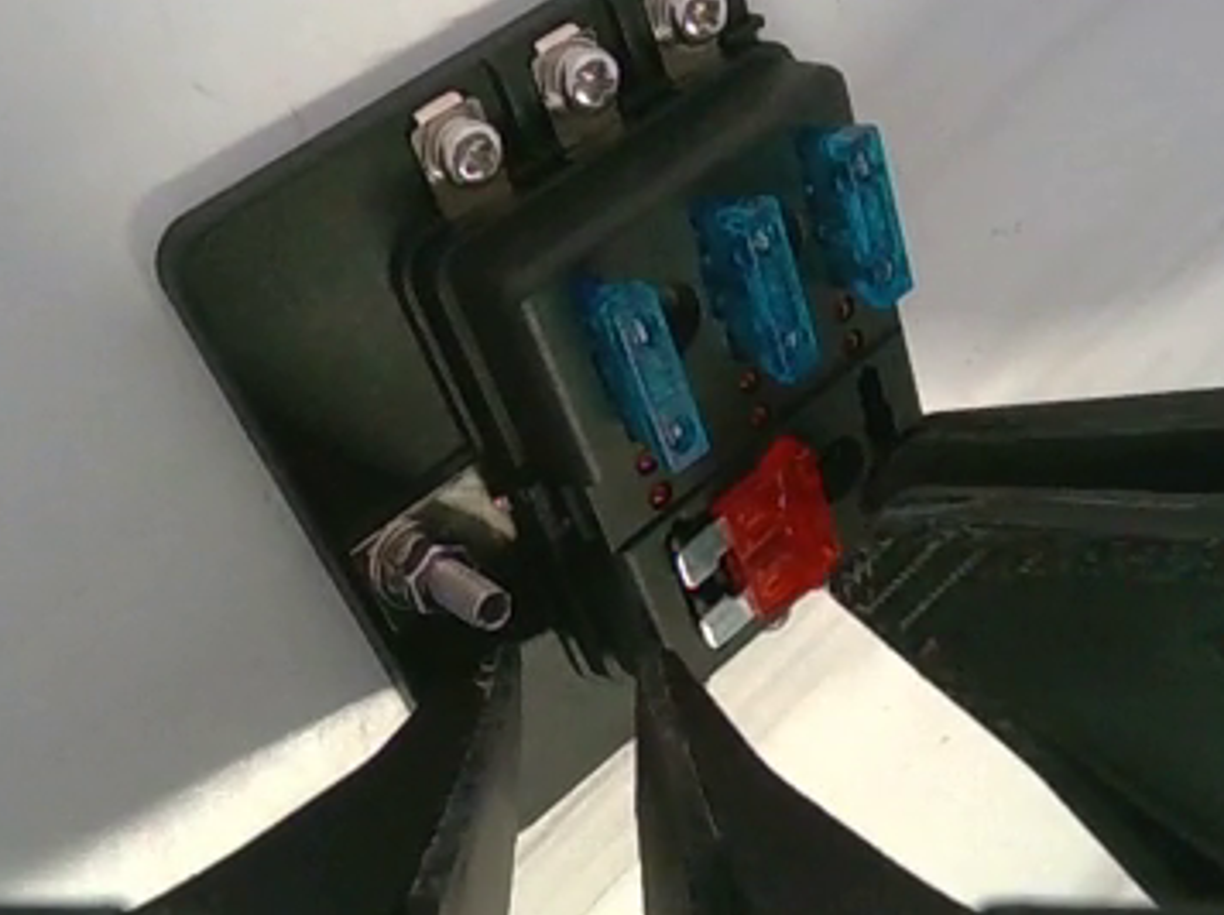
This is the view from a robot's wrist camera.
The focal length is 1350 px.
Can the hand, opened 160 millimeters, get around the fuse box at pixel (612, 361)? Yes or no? yes
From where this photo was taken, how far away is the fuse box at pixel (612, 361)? 4.9 inches
